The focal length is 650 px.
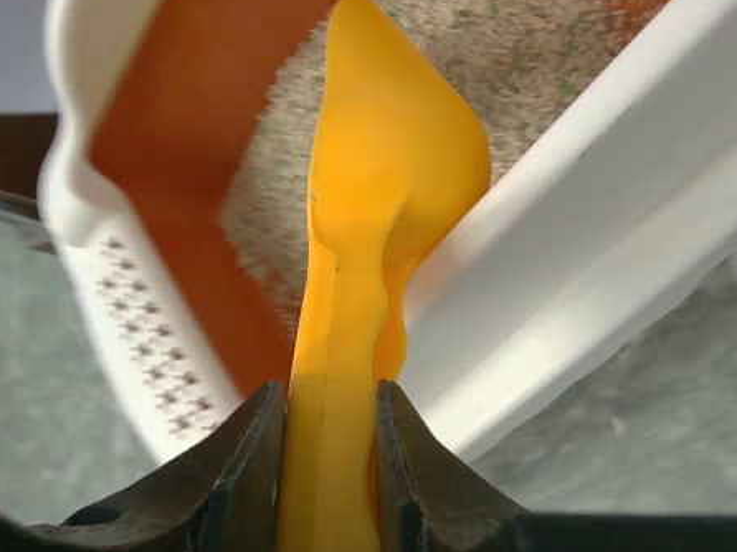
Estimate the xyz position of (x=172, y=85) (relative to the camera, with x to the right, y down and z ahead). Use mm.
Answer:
(-112, -108, 374)

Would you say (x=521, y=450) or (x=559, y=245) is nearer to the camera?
(x=559, y=245)

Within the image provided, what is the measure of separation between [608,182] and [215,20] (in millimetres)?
264

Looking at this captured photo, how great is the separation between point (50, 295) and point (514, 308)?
0.531 meters

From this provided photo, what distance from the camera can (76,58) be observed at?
32.0cm

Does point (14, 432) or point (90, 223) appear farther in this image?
point (14, 432)

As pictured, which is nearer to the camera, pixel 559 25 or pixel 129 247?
pixel 559 25

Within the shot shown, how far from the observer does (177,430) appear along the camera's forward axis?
326mm

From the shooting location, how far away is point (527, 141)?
327 millimetres

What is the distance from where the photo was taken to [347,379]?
0.140 meters

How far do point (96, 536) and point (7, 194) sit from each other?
44.5 centimetres

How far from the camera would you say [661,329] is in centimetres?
30.1

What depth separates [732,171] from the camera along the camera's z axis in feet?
0.620

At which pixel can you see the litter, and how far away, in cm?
(541, 7), 32.8 cm

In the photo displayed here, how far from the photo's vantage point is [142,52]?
0.350 metres

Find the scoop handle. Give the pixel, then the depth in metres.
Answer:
(332, 470), 0.126 metres

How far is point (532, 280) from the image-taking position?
20.1 centimetres

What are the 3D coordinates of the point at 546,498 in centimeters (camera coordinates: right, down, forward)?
(9.1, 11.4, 32.9)

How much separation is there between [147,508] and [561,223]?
0.140m
